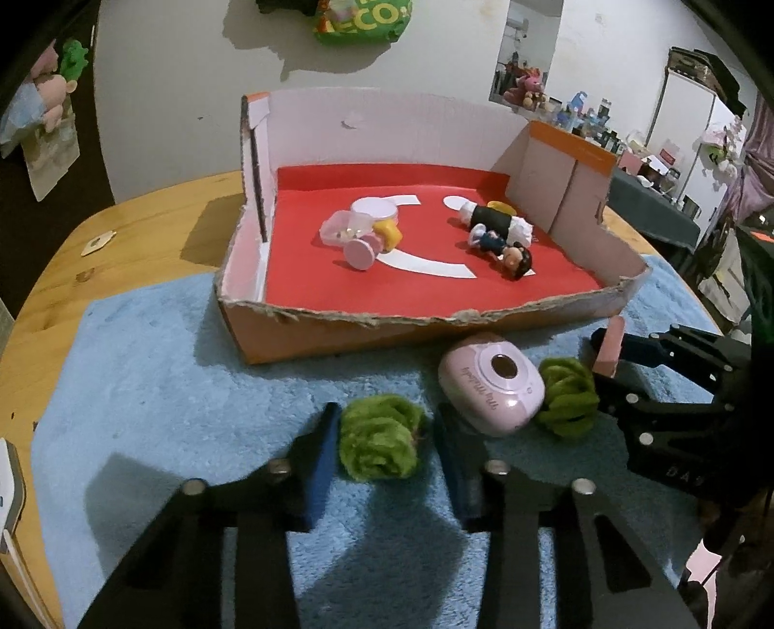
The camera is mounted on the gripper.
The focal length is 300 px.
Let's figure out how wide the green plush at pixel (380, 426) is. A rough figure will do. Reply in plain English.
1 inch
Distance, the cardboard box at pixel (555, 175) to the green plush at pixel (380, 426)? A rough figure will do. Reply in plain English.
Straight line: 12 inches.
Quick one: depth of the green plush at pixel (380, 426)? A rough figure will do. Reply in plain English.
I'd estimate 4 inches.
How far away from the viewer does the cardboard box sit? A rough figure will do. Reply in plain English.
Maybe 9 inches.
